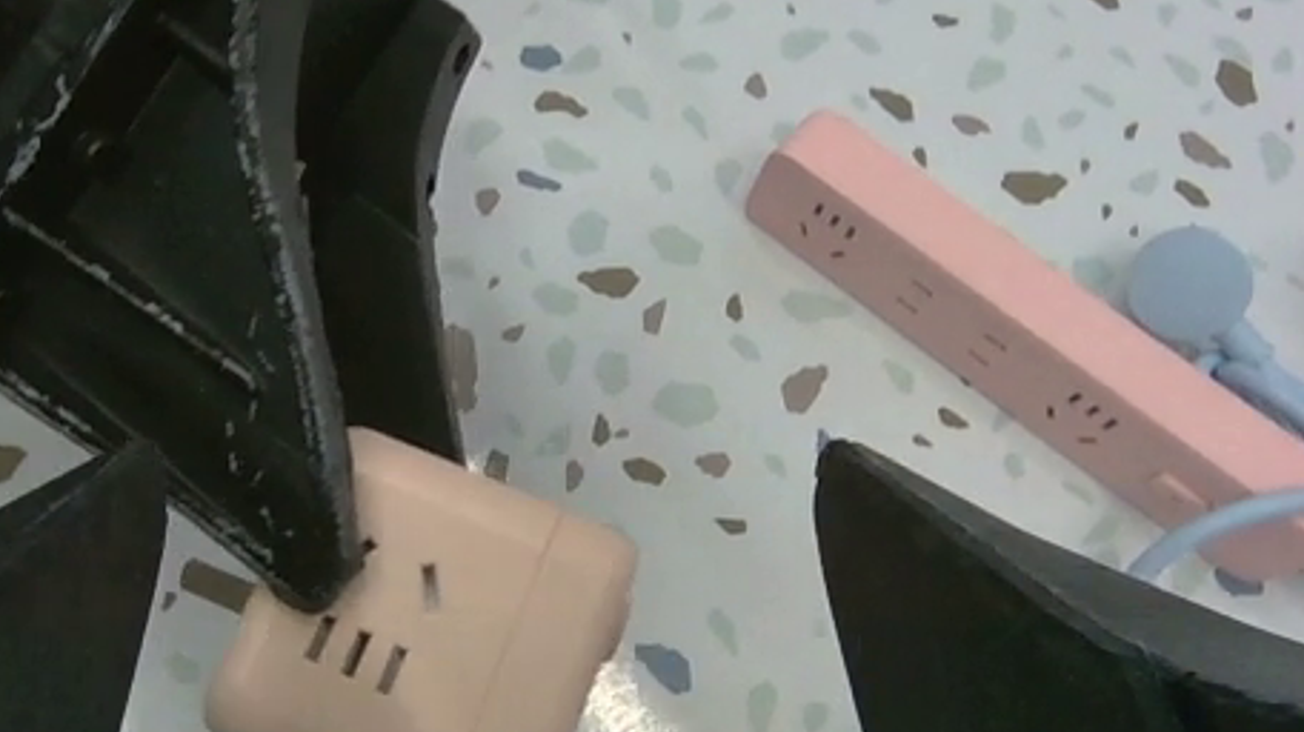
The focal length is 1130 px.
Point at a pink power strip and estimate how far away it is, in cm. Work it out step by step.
Location: (1036, 344)
Edges: (773, 156), (1248, 496)
Apparent size = √((1248 − 773)² + (496 − 156)²) = 584 px
Physical size ≈ 17.2 cm
Distance = focal length × physical size / apparent size = 1130 × 17.2 / 584 = 33.3 cm
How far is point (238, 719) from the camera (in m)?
0.177
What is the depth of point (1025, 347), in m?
0.346
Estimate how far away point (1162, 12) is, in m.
0.445
